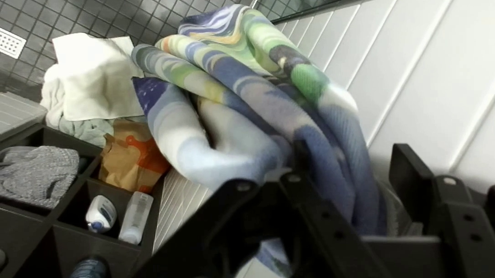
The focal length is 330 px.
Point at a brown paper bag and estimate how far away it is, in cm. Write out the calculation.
Pixel: (132, 155)
Opposite edges: (128, 190), (144, 123)
Size in pixels = sqrt((144 - 128)^2 + (190 - 123)^2) = 69 px
Actual size: about 22.2 cm
Distance from the camera = focal length * actual size / size in pixels = 330 * 22.2 / 69 = 106.2 cm
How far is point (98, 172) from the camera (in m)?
1.04
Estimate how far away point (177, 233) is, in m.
0.09
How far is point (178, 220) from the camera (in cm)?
70.7
